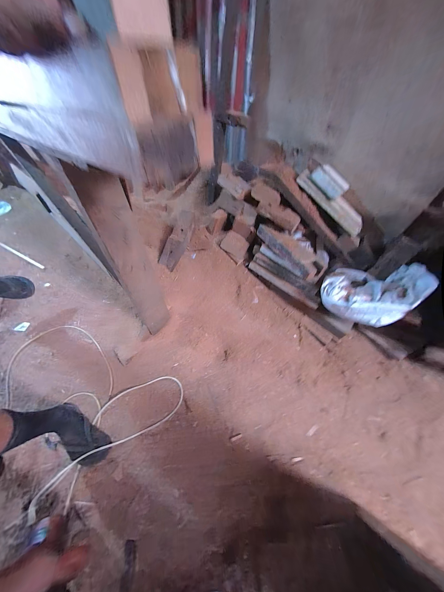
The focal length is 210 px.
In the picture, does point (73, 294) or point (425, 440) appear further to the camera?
point (73, 294)

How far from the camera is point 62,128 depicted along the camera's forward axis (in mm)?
283

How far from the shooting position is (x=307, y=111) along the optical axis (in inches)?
33.57

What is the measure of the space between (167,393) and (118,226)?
0.674m

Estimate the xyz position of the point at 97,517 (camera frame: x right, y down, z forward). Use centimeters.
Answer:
(-39.0, 69.2, 65.4)

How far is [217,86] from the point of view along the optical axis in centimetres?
99.4

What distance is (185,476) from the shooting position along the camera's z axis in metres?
0.709

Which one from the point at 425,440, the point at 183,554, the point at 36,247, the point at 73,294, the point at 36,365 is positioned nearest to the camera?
the point at 183,554

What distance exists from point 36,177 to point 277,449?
153.8 centimetres

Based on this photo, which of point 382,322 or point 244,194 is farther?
point 244,194

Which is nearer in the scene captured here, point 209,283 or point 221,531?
point 221,531

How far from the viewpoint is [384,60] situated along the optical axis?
0.632m

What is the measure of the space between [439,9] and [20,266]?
2077 mm

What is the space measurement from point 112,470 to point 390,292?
4.008ft

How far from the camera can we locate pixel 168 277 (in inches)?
40.01

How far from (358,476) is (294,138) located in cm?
136.2

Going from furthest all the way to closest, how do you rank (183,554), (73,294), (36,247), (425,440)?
(36,247)
(73,294)
(425,440)
(183,554)

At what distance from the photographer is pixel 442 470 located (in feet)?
2.310

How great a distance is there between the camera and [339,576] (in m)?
0.533

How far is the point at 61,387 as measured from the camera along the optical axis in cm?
87.9

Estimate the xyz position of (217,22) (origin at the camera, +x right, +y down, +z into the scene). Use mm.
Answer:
(-16, -1175, 887)

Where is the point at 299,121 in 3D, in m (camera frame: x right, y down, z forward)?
(0.339, -0.756, 0.895)

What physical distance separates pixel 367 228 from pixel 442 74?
473mm
